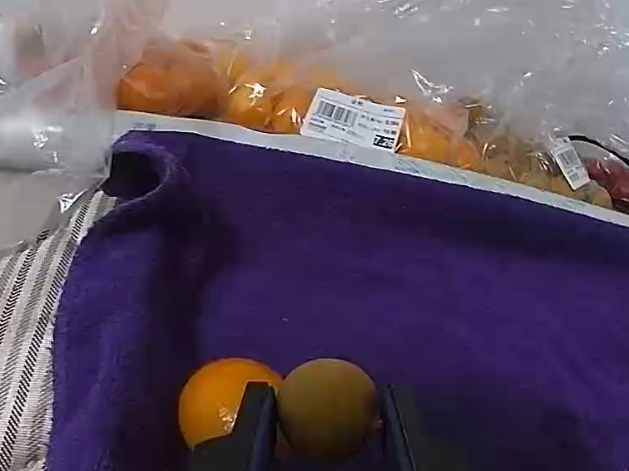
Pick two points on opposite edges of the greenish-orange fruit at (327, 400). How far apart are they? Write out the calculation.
Actual size ≈ 2.4 cm
Edges: (322, 359), (335, 457)
Size in the image = √((335 - 322)² + (457 - 359)²) = 99 px
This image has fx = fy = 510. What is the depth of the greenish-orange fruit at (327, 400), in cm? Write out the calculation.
Distance = focal length × actual size / size in the image = 510 × 2.4 / 99 = 12.4 cm
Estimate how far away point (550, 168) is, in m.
0.312
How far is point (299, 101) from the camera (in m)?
0.300
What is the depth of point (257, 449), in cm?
9.5
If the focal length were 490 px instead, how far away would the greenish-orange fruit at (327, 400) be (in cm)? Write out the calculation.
Distance = focal length × actual size / size in the image = 490 × 2.4 / 99 = 11.9 cm
